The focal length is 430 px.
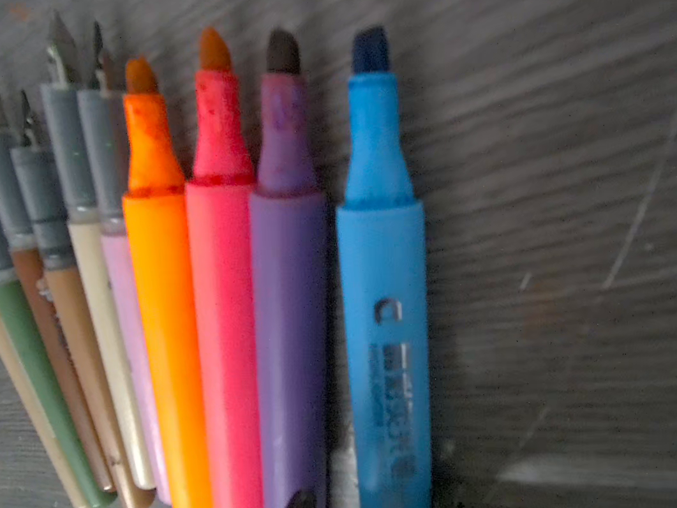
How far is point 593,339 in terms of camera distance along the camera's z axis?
0.07 metres

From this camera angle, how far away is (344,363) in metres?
0.10

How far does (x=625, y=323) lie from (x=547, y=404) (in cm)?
2.1

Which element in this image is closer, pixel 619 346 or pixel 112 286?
pixel 619 346

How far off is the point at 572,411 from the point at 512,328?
1.8cm

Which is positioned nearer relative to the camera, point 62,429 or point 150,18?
point 150,18

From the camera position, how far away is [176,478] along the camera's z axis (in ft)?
0.38

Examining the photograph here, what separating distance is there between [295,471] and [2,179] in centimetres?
10.7

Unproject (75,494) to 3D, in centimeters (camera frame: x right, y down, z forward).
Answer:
(-9.2, 8.0, 15.9)

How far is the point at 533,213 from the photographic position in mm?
71

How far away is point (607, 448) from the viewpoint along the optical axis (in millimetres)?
74

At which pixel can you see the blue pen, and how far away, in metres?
(385, 311), 0.077 metres

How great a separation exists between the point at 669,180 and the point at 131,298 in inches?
4.48

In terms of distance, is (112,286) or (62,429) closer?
(112,286)

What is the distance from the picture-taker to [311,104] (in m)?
0.09

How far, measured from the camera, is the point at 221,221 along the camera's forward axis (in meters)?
0.09

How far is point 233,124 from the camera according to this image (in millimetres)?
87

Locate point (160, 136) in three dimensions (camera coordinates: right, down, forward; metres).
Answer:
(-0.037, -0.023, 0.097)
